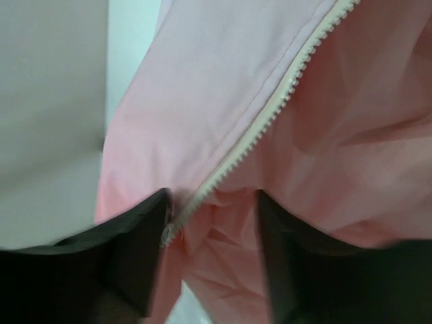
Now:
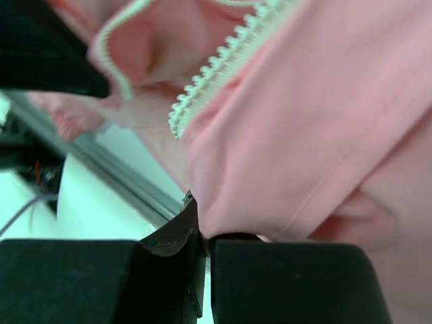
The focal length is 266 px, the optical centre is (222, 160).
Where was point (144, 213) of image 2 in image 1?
out of view
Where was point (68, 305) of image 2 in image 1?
on the gripper
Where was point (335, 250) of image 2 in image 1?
on the gripper
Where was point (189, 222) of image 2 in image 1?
on the gripper
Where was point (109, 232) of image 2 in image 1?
out of view
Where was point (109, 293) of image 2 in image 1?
on the gripper
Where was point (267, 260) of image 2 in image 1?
on the gripper
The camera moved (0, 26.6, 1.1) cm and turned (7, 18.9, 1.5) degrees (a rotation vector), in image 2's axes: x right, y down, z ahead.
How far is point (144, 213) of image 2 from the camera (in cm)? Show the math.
Match in image 1: out of view, so can't triangulate
Depth ≈ 33.2 cm
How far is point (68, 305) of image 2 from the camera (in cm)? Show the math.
Match in image 1: it moves with the camera, so can't triangulate
Depth ≈ 2.9 cm
